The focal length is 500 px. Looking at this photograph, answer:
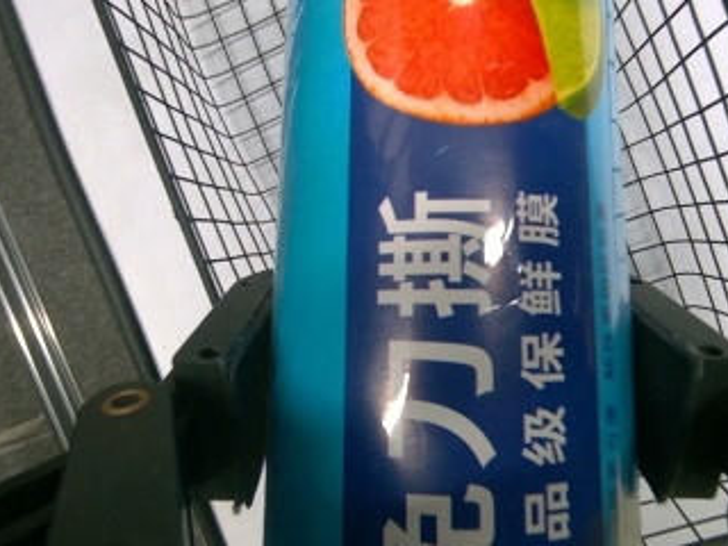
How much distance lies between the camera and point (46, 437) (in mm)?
958

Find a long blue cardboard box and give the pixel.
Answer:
[449, 283]

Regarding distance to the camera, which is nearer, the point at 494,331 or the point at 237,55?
the point at 494,331

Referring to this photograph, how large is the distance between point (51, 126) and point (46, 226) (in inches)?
38.07

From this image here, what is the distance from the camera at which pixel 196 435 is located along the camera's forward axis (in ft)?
0.242

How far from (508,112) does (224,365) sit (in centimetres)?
5.2

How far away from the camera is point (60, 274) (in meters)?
0.923

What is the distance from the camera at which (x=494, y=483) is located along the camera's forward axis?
0.191ft

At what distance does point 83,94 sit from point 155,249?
3.00 inches

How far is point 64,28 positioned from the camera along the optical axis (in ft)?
0.732

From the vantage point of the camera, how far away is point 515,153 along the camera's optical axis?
0.063m

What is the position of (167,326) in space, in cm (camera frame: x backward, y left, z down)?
(-22.9, 9.0, 2.4)

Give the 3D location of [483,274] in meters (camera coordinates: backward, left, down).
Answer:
(-0.061, -0.015, 0.000)

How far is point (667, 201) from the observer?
0.607 feet

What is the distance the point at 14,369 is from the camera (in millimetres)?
960

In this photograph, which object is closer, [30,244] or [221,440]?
[221,440]

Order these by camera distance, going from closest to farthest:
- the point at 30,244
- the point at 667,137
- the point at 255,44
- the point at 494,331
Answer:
the point at 494,331
the point at 667,137
the point at 255,44
the point at 30,244

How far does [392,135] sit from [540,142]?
0.019 metres
